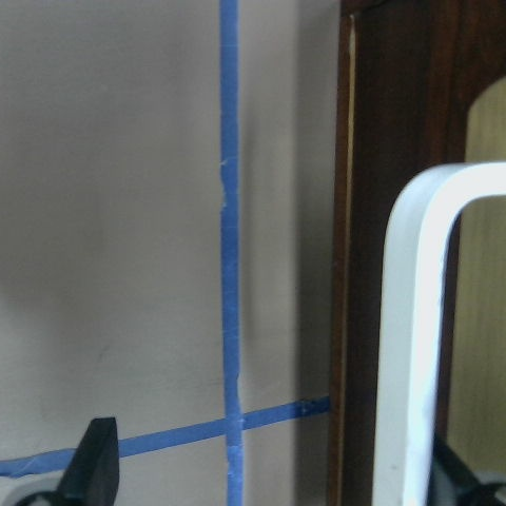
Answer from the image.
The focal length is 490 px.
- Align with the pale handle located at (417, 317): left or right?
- right
